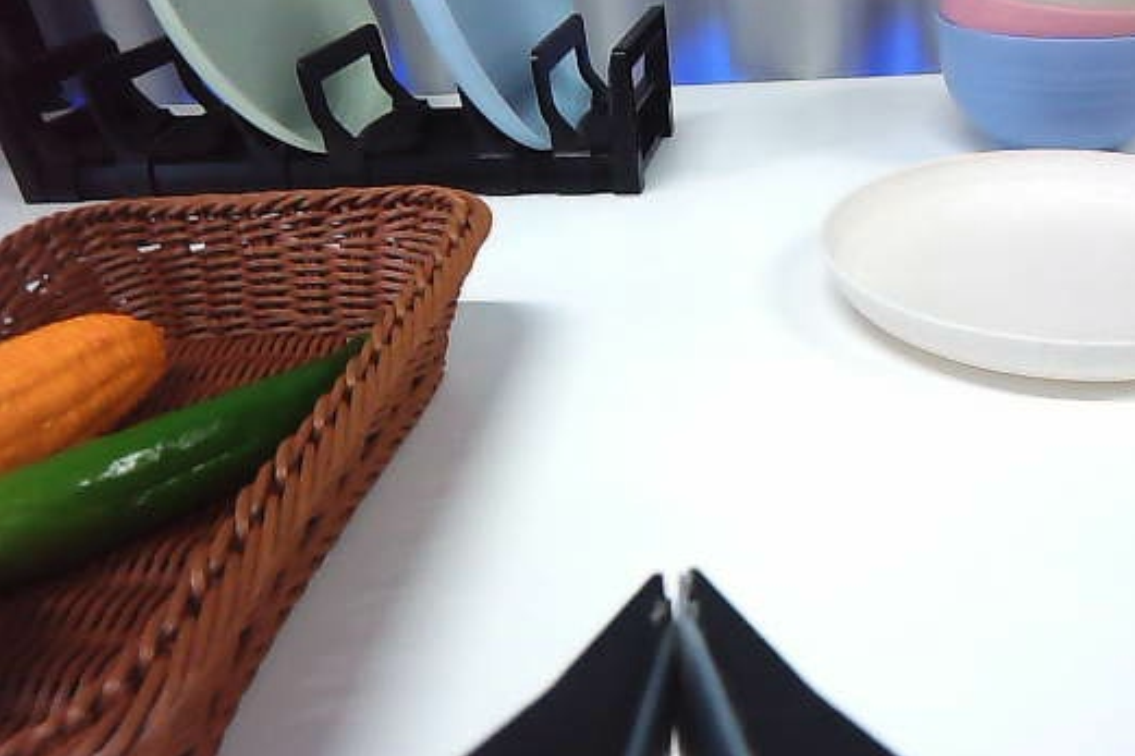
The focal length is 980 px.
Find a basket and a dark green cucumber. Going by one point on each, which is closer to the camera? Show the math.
Basket: pixel (105, 685), depth ~ 19.4 cm
Dark green cucumber: pixel (77, 504), depth ~ 27.9 cm
Depths: 19.4 < 27.9
Closer to the camera: basket
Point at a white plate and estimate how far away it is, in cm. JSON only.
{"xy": [1048, 264], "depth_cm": 44.1}
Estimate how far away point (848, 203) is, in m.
0.466
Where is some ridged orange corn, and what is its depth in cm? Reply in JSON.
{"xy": [53, 388], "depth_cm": 31.6}
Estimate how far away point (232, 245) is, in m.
0.413
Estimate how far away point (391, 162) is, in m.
0.591
